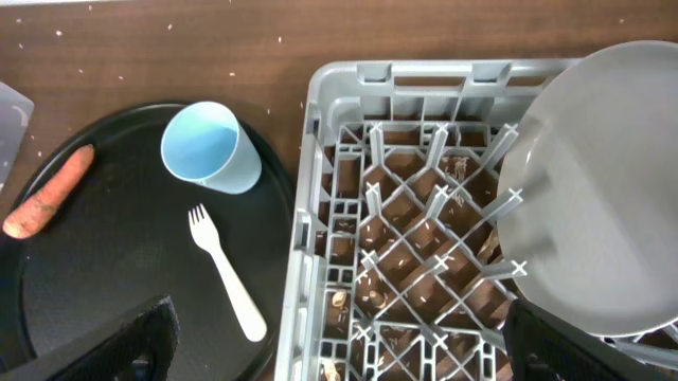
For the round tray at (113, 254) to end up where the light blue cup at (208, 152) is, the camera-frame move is 0.118 m to the right, 0.111 m up and 0.028 m back.
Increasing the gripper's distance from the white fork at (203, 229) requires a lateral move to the right.
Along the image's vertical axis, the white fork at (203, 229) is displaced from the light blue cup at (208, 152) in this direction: down.
